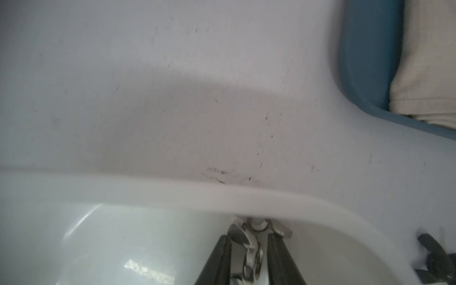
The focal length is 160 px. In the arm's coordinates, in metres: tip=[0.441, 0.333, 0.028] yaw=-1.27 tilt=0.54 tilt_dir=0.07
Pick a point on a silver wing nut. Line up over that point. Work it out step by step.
Silver wing nut: pixel (249, 244)
Going straight down, the gripper lands at: (240, 238)
Error right in the image: about 0.002 m
Error up in the image: about 0.004 m
Image right, in the arm's axes = (cos(yaw), sin(yaw)) = (cos(-1.27), sin(-1.27)) = (0.296, -0.955)
Image up, in the arm's axes = (-sin(yaw), cos(yaw)) = (0.955, 0.296)
Move = error right * image right + error up * image up = 0.002 * (0.296, -0.955) + 0.004 * (0.955, 0.296) = (0.004, -0.001) m
Goal = tip + move = (0.441, 0.333) + (0.004, -0.001) = (0.445, 0.332) m
Length of the move = sqrt(0.004^2 + (-0.001)^2) = 0.004 m
Lined up to begin with (within 0.02 m)? 0.004 < 0.02, so yes
